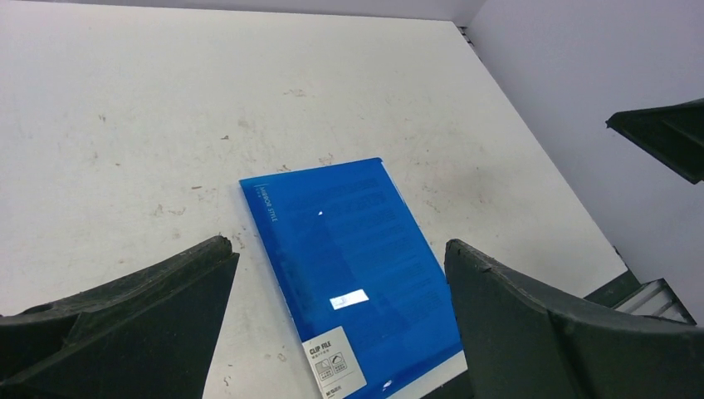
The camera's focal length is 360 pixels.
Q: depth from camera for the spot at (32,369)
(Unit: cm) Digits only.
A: 5.7
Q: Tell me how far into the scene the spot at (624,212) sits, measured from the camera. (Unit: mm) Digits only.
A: 720
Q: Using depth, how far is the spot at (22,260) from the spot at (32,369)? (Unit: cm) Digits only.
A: 42.5
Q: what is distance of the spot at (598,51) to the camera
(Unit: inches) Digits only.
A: 27.8
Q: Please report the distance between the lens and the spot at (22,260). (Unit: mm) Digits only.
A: 367
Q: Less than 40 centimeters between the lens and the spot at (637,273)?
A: no
